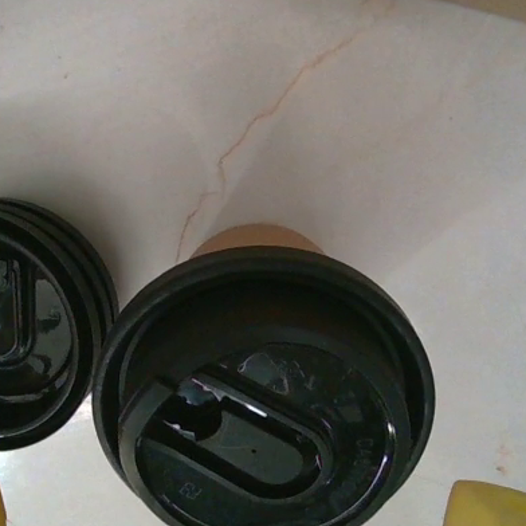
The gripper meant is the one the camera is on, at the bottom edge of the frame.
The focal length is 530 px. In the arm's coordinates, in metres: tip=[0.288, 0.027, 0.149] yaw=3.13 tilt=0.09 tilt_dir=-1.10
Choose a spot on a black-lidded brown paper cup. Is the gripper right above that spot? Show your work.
Black-lidded brown paper cup: at (262, 396)
Where the gripper would land: (231, 414)
Offset right in the picture ≈ 0.007 m
Offset up in the picture ≈ 0.004 m
Picture right, in the arm's axes = (cos(yaw), sin(yaw)) = (cos(3.13), sin(3.13)) = (-1.000, 0.012)
Picture up, in the arm's axes = (-sin(yaw), cos(yaw)) = (-0.012, -1.000)
Move = offset right × picture right + offset up × picture up = 0.007 × (-1.000, 0.012) + 0.004 × (-0.012, -1.000) = (-0.007, -0.004) m
Goal = tip + move = (0.288, 0.027) + (-0.007, -0.004) = (0.281, 0.023) m
Length of the move = √((-0.007)² + (-0.004)²) = 0.008 m
Lined up (within 0.02 m)? 0.008 < 0.02, so yes
